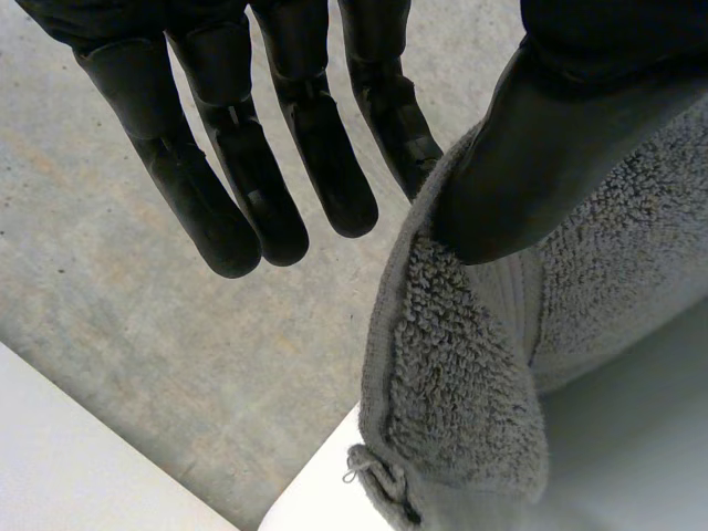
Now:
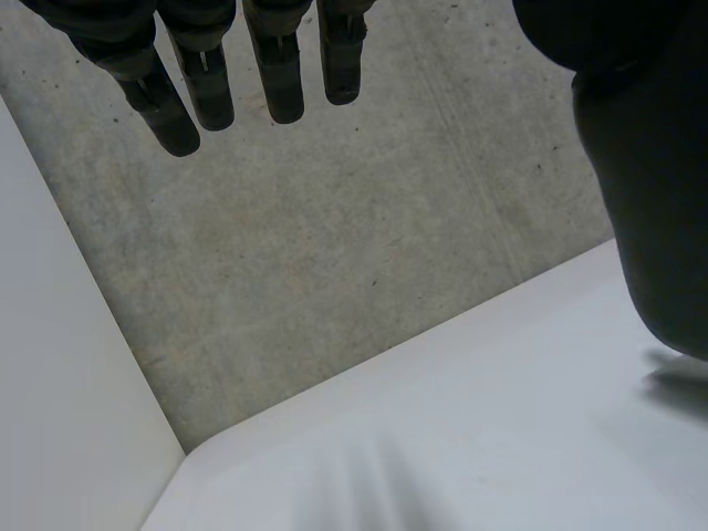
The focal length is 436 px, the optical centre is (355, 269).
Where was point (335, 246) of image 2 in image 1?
[306, 299]
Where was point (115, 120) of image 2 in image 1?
[60, 271]
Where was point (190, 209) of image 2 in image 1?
[165, 322]
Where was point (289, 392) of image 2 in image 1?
[318, 441]
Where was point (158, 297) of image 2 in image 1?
[168, 411]
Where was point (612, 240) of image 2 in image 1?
hidden
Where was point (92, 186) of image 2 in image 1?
[63, 339]
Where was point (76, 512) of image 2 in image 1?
out of view
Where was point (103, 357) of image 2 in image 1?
[145, 490]
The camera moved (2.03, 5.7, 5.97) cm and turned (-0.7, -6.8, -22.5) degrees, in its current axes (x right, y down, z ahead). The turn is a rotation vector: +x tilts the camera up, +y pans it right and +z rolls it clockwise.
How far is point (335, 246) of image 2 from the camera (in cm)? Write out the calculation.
Same point in image 1: (306, 299)
Lens distortion: small
Corrected for the turn = (306, 299) rotated by (0.7, 6.8, 22.5) degrees = (350, 283)
Disparity in y = 283 - 246 = 37 px
Pixels from centre = 283 - 269 = 14 px
Depth = (focal length × move down - pixels from centre × move ahead) / disparity = (436 × 5.7 - 14 × 5.97) / 37 = (2485.2 - 83.58) / 37 = 2401.62 / 37 = 64.9 cm
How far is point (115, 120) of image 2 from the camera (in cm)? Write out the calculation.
Same point in image 1: (60, 271)
Lens distortion: small
Corrected for the turn = (60, 271) rotated by (0.7, 6.8, 22.5) degrees = (149, 170)
Disparity in y = 170 - 120 = 50 px
Pixels from centre = 170 - 269 = -99 px
Depth = (focal length × move down - pixels from centre × move ahead) / disparity = (436 × 5.7 - (-99) × 5.97) / 50 = (2485.2 - (-591.03)) / 50 = 3076.23 / 50 = 61.5 cm
